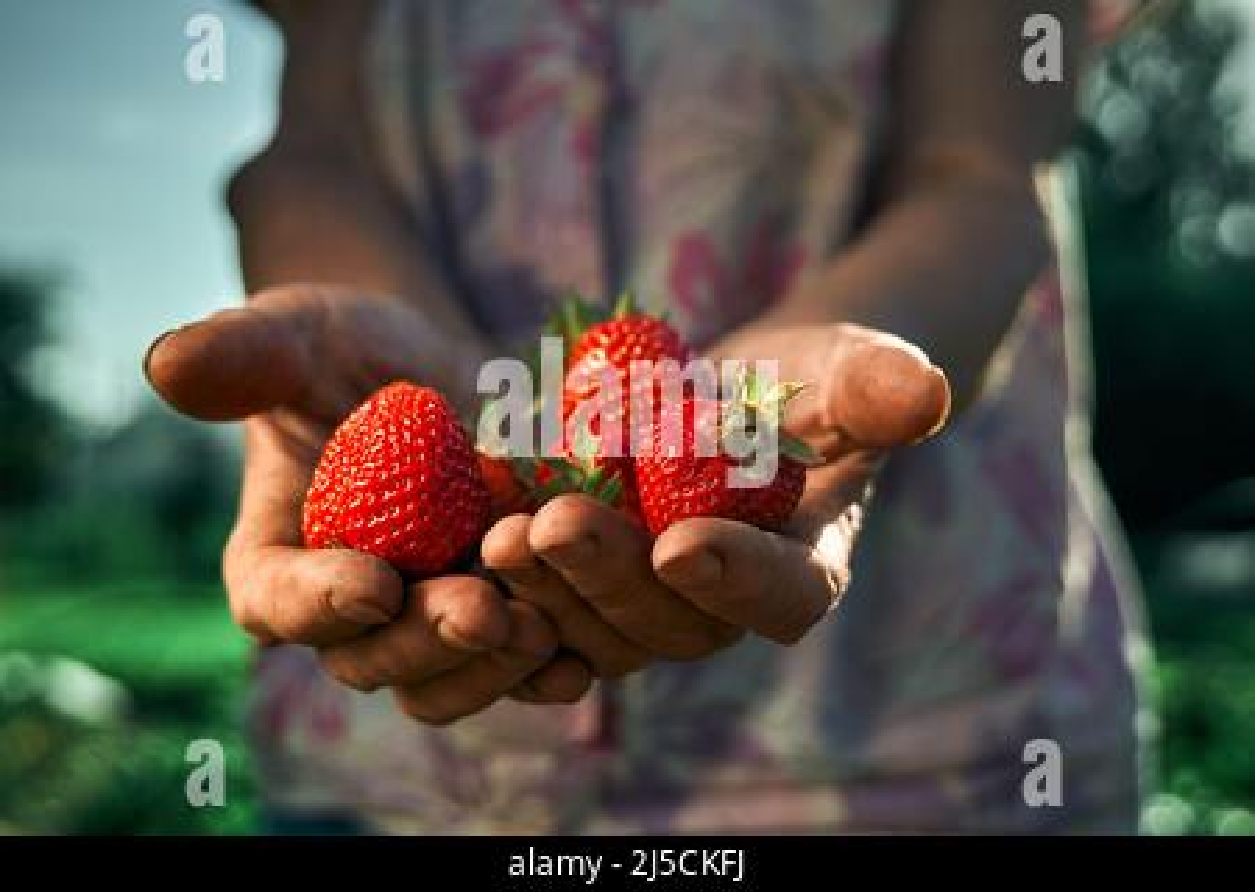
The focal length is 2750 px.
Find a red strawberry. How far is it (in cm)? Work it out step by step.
Position in the image: (584, 388)
Opposite edges: (584, 491), (626, 294)
Size in the image = √((626 - 584)² + (491 - 294)²) = 201 px
Actual size ≈ 4.2 cm
Distance from the camera = focal length × actual size / size in the image = 2750 × 4.2 / 201 = 57.5 cm
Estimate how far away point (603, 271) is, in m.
0.658
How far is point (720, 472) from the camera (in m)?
0.535
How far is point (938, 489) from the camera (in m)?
0.649
